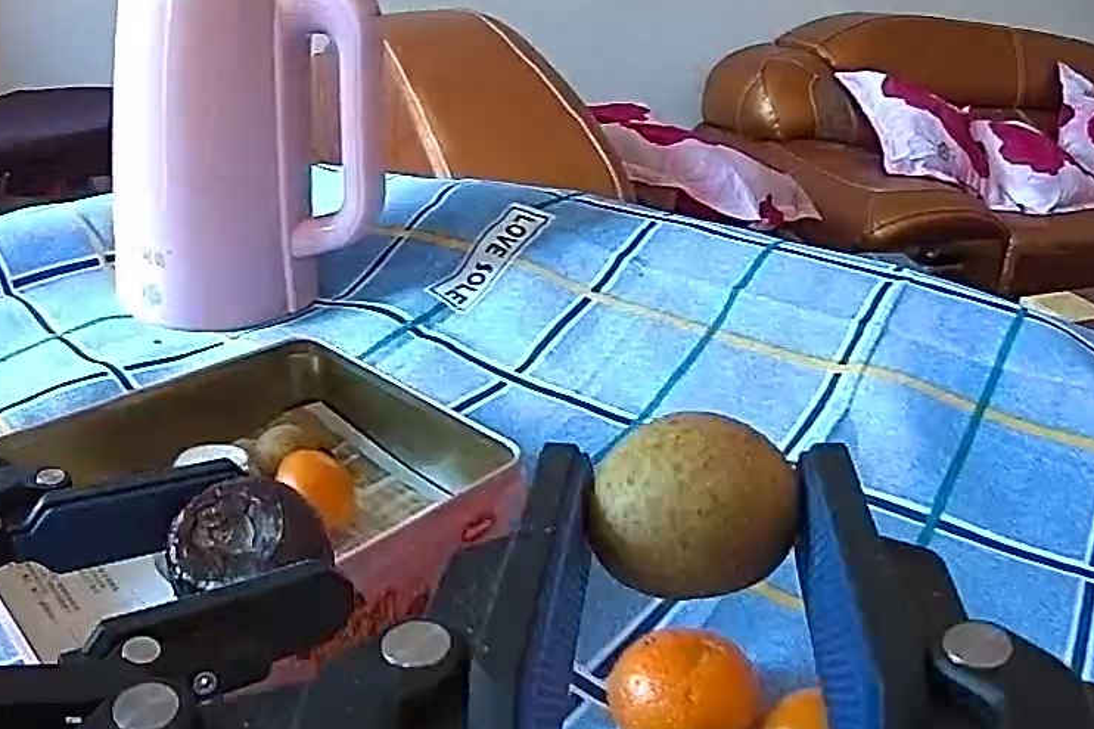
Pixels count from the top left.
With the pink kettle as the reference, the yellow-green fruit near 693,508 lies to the right in the picture.
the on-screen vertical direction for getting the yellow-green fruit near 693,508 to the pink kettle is up
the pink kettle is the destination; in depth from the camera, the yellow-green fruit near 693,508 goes farther
